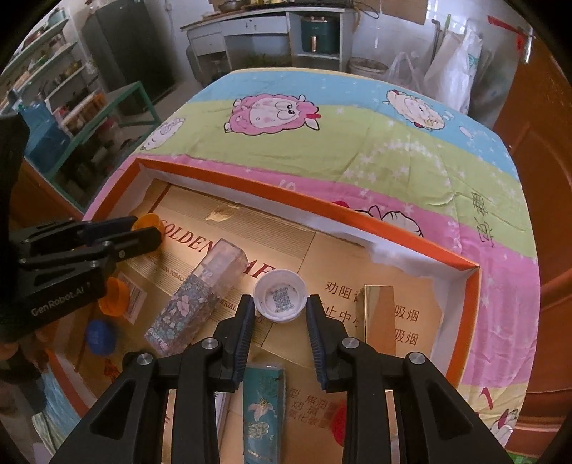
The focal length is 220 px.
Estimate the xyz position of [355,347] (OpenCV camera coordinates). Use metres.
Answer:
(0.027, 0.038, 0.071)

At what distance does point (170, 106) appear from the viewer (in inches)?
63.82

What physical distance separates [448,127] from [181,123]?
1.219 feet

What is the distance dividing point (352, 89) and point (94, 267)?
1.144 feet

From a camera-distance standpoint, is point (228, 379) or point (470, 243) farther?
point (470, 243)

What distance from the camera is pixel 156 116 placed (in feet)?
3.746

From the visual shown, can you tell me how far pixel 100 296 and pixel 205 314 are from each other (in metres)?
0.062

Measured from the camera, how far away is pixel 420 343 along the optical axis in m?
0.106

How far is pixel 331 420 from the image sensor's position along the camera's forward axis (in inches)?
3.74

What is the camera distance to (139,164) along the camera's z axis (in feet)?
0.587

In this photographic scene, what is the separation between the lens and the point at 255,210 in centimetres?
16.2

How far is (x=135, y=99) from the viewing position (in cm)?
153.6

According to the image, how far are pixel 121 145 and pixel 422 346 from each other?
1965 mm

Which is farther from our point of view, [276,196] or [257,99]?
[257,99]

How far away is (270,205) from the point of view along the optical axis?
14.9cm

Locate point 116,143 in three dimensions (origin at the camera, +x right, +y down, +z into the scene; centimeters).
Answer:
(-138.4, -84.0, 130.5)

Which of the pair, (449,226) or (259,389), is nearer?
(259,389)

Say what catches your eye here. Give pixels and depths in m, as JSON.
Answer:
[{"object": "white cap", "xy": [280, 299], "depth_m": 0.127}, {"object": "floral bottle", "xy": [200, 296], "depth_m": 0.114}, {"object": "gold box", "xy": [379, 321], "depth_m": 0.103}]
